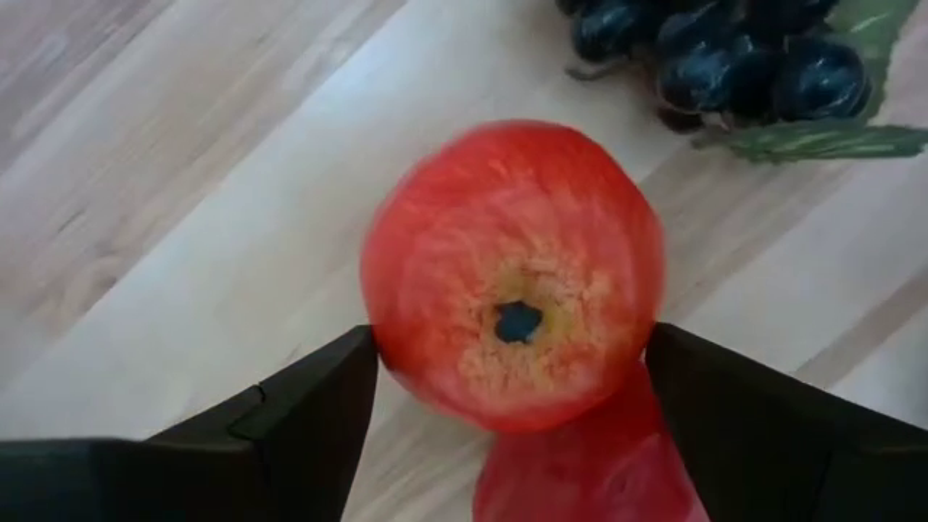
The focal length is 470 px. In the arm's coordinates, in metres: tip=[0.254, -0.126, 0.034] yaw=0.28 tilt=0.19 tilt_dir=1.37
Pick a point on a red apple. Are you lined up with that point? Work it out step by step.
Red apple: pixel (511, 276)
Going straight down, the gripper lands at: (512, 347)
Gap right in the image: about -0.004 m
Gap up in the image: about 0.020 m
Image right, in the arm's axes = (cos(yaw), sin(yaw)) = (cos(0.28), sin(0.28)) = (0.961, 0.276)
Image up, in the arm's axes = (-sin(yaw), cos(yaw)) = (-0.276, 0.961)
Move = gap right * image right + gap up * image up = -0.004 * (0.961, 0.276) + 0.020 * (-0.276, 0.961) = (-0.009, 0.018) m
Target = tip + move = (0.254, -0.126) + (-0.009, 0.018) = (0.245, -0.108) m
Length of the move = sqrt((-0.009)^2 + 0.018^2) = 0.02012 m
Lined up (within 0.02 m)? 0.02012 >= 0.02, so no
